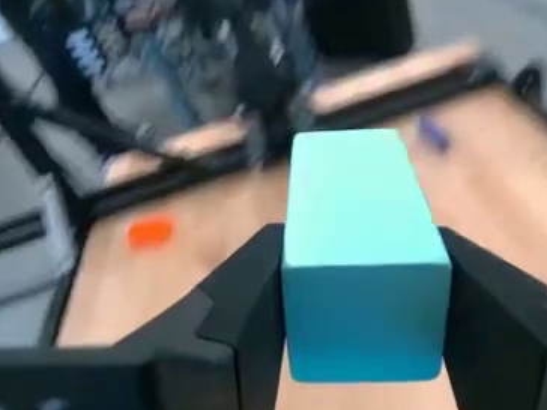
How wide must the gripper open to fit around the teal-green block in cm? Return JSON. -> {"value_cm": 2.9}
Guess how far the teal-green block is from the lens. [cm] Return JSON. -> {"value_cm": 8.4}
